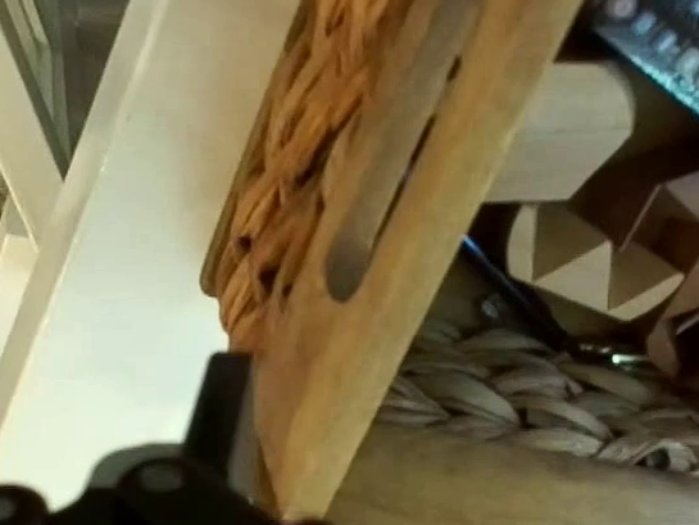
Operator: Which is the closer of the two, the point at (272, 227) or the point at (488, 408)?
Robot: The point at (272, 227).
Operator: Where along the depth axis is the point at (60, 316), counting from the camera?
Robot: Approximately 370 mm.
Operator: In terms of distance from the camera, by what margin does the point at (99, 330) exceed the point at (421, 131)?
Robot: Approximately 181 mm.
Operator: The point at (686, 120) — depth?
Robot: Approximately 313 mm.
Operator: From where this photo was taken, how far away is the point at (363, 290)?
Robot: Approximately 195 mm.
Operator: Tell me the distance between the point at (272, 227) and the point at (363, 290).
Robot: Approximately 58 mm.
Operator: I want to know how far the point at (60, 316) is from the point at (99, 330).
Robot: Approximately 17 mm.
